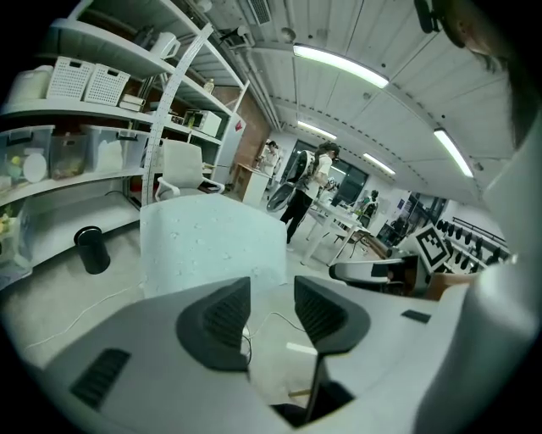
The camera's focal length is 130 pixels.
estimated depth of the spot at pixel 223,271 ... 30 centimeters.
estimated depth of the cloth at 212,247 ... 35 centimeters.
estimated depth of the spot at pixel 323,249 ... 223 centimeters.
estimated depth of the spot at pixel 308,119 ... 329 centimeters.
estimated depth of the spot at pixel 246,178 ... 286 centimeters.
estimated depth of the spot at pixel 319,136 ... 427 centimeters.
